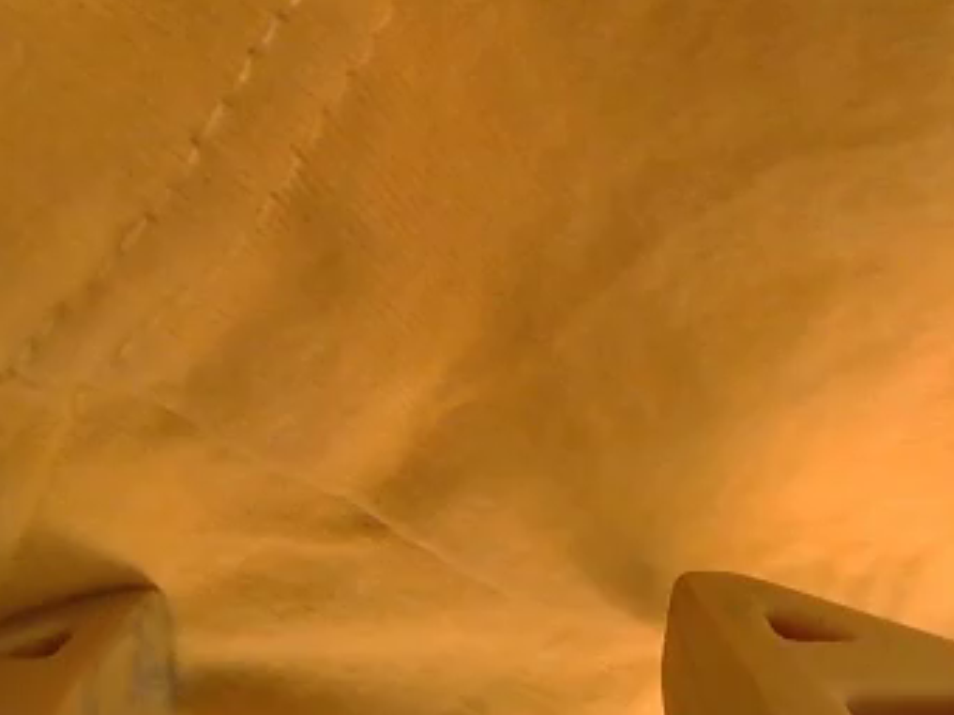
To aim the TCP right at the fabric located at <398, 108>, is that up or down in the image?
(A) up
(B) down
A
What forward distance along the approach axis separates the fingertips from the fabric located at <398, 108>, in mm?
9 mm
